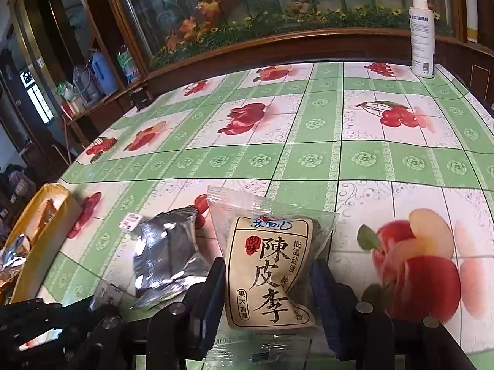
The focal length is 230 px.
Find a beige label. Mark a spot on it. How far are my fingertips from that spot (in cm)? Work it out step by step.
Where the fingertips would meet: pixel (270, 267), depth ≈ 12.9 cm
Beige label: pixel (265, 254), depth ≈ 10.8 cm
Forward = object depth − fingertip depth = 10.8 − 12.9 = -2.1 cm
Right of the fingertips ≈ -0.2 cm
Down from the fingertips ≈ -1.2 cm
Distance = √(forward² + right² + down²) = √((-2.1)² + (-0.2)² + (-1.2)²) = 2.4 cm
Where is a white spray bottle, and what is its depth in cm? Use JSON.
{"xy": [419, 32], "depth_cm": 24.8}
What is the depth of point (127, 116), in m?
0.526
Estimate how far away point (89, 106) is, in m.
1.256
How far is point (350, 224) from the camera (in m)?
0.160
